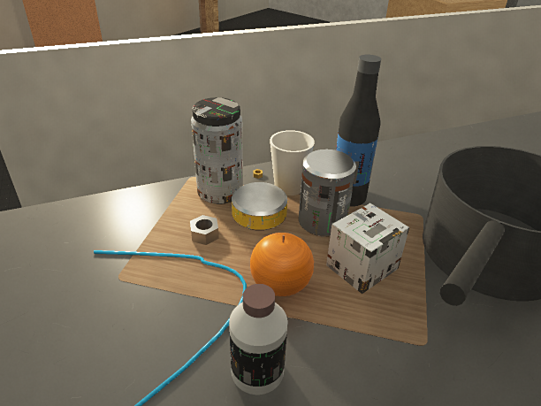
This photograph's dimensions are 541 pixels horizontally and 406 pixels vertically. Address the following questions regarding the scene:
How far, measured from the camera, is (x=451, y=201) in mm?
564

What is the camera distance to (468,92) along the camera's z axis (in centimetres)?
128.0

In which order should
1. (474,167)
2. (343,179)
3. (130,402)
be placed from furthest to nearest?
1. (474,167)
2. (343,179)
3. (130,402)

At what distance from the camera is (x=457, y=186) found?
0.692 metres

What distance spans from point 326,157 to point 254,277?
20.1 cm

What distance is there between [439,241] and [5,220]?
0.628 m

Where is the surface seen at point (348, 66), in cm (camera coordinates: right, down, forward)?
(18.9, -32.9, 108.3)

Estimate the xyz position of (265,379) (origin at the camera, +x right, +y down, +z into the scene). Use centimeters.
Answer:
(-0.5, 17.6, 44.9)

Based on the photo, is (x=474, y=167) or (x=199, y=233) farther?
(x=474, y=167)

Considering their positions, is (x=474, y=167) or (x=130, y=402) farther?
(x=474, y=167)

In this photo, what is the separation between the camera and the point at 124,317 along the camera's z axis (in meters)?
0.537

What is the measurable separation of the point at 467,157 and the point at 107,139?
0.709 m

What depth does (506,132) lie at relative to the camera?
3.119 feet

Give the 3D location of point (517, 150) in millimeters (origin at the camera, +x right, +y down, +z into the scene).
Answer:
(361, -76, 654)

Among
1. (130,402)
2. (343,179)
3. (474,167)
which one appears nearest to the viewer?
(130,402)

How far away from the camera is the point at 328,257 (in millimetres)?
604

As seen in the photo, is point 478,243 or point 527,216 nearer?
point 478,243

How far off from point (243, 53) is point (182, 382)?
2.327 ft

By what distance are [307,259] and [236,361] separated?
151 mm

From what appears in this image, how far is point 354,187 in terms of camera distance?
70.3 centimetres

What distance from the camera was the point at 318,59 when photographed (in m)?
1.041

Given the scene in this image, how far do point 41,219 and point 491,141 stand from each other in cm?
84.6

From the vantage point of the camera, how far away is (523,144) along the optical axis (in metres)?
0.909
